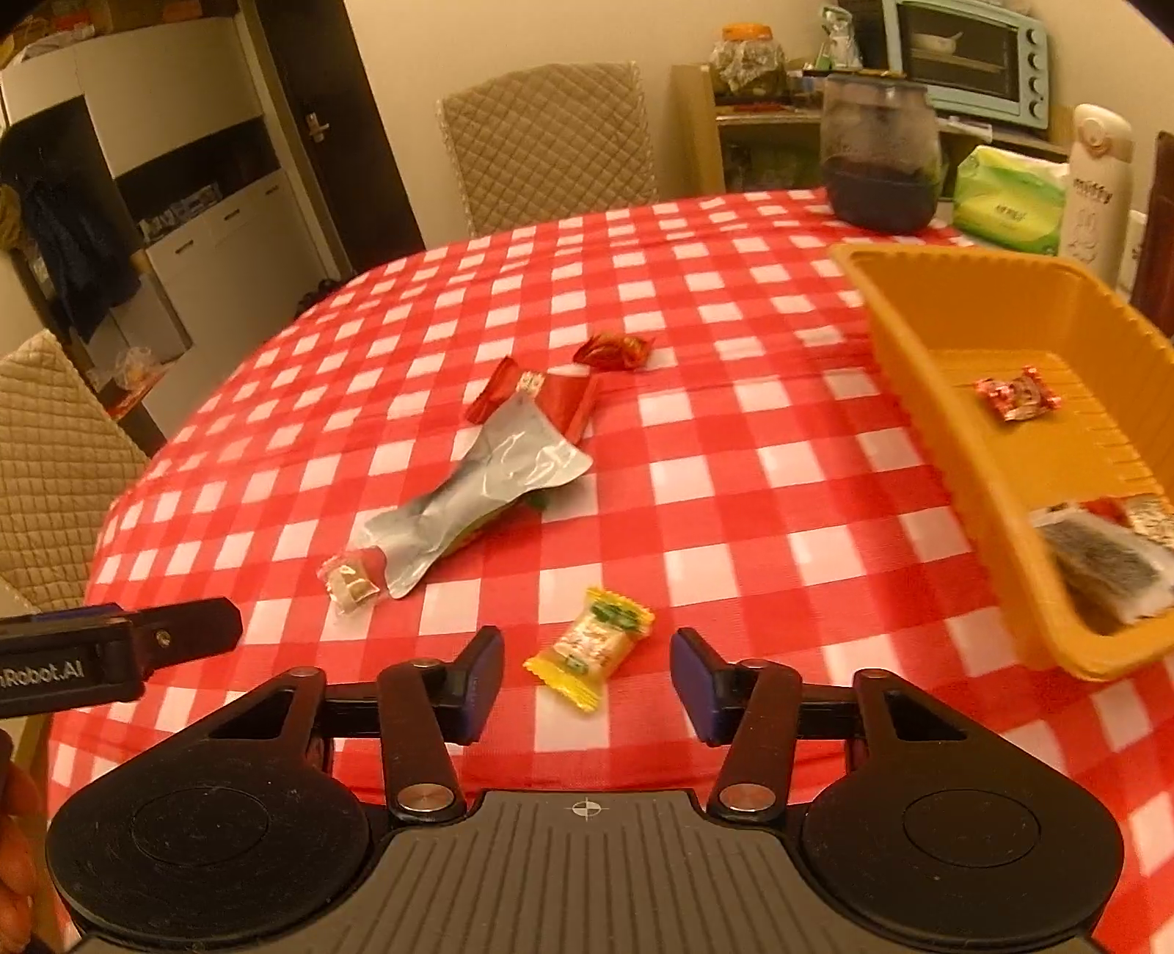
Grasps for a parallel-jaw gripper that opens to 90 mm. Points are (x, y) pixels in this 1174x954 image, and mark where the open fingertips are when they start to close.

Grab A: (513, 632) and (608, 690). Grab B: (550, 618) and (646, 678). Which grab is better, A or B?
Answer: B

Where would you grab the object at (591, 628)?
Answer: [[528, 724], [654, 581]]

